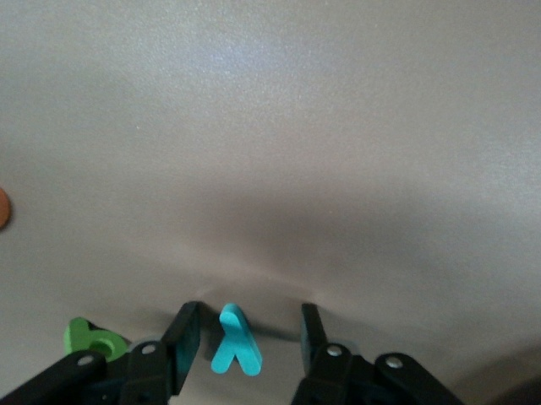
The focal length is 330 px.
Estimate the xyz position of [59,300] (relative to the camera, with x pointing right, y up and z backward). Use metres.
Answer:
(-0.104, -0.048, -0.159)

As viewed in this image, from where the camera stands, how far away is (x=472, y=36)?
12.9 cm

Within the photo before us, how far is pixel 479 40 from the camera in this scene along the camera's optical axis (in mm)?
129

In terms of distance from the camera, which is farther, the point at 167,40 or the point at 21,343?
the point at 21,343

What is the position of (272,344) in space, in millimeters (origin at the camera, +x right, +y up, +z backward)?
(0, -68, -158)

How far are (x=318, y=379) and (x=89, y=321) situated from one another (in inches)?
4.84

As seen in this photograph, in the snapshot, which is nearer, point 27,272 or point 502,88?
point 502,88

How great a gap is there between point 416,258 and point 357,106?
72mm

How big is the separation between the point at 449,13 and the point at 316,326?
136 mm

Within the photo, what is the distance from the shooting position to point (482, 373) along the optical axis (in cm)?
15.4

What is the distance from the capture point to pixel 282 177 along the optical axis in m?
0.143

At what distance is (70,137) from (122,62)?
1.61 inches

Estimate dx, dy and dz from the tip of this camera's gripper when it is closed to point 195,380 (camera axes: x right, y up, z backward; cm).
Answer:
(-2.8, -2.9, 0.0)

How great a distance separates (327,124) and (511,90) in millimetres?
75

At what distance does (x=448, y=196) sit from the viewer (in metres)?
0.141

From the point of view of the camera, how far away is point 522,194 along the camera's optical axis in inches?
5.46

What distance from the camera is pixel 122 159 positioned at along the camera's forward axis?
5.69 inches

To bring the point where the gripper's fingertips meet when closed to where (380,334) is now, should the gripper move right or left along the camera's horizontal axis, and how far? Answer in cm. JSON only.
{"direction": "right", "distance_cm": 6.2}

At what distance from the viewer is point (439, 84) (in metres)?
0.132

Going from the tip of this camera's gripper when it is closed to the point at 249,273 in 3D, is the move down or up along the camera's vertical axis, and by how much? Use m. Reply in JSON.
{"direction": "up", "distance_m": 0.027}

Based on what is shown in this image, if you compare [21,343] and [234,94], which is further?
[21,343]

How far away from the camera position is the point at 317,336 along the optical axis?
0.127 metres

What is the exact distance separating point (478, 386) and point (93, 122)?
216 millimetres

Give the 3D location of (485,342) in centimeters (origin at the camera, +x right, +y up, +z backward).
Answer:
(10.0, -6.5, -15.2)

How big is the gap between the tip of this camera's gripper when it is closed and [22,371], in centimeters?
12.1
